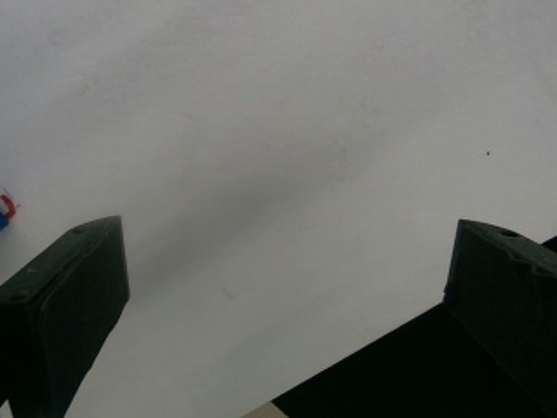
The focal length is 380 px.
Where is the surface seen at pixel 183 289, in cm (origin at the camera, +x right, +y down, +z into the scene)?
(-4.4, 3.7, 17.1)

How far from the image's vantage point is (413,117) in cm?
16.8

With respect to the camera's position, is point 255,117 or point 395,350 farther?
point 395,350

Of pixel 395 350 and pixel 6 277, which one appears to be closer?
pixel 6 277

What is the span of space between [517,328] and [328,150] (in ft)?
0.34

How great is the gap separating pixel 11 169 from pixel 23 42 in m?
0.05

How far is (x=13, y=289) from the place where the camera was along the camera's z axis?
6.0cm

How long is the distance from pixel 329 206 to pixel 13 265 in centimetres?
14.4

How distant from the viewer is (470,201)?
0.592ft

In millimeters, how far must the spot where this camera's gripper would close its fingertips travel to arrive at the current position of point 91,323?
57

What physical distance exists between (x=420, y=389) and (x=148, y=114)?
0.19 m

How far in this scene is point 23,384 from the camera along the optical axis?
0.196 feet

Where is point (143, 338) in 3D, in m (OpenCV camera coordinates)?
(-0.064, 0.062, 0.174)

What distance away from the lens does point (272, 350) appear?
0.18 m

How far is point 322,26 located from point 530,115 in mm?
100

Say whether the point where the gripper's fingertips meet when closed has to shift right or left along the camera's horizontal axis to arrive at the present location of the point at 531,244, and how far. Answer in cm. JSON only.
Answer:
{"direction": "right", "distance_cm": 5.2}

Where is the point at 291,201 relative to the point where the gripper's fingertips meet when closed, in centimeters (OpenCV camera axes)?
(0.5, -1.1, 5.5)

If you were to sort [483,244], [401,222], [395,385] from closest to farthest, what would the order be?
[483,244]
[401,222]
[395,385]

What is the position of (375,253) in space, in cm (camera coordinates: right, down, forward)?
(4.4, 2.1, 18.0)

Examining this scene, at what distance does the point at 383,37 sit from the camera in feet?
0.52

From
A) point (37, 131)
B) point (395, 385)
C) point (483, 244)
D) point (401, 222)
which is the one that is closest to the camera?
point (483, 244)

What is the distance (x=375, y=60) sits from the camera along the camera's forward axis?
6.29 inches

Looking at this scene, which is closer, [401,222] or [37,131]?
[37,131]

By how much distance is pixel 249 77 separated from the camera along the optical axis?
0.506ft

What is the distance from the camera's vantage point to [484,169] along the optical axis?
0.18m

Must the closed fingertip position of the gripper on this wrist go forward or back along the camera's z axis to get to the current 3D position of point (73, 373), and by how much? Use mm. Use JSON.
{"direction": "back", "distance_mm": 44}

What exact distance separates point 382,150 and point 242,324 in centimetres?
10.2
